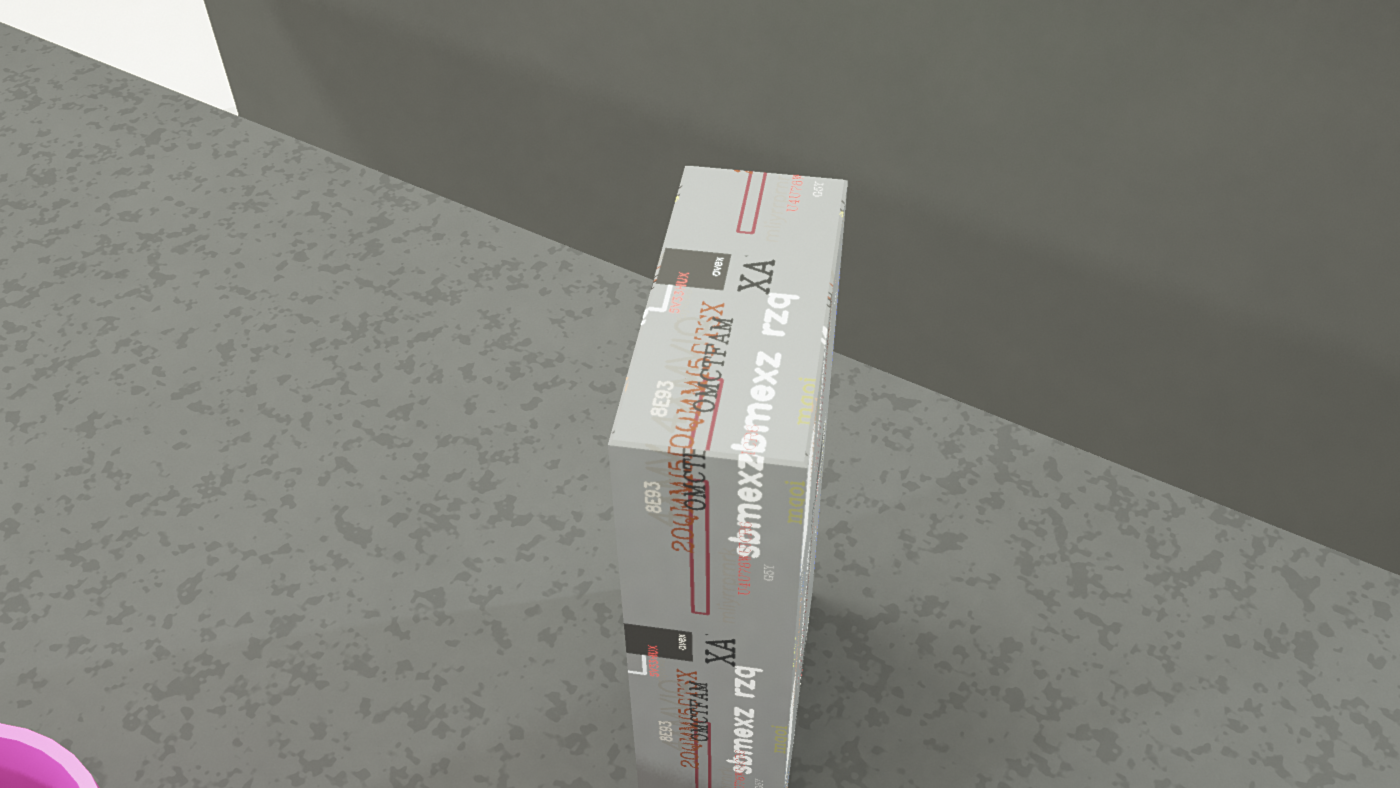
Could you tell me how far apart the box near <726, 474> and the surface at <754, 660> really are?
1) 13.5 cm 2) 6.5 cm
2
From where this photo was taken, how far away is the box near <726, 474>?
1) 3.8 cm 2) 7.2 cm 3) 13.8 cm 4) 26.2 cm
4
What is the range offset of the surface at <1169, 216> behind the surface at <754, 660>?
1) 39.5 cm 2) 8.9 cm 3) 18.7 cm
1
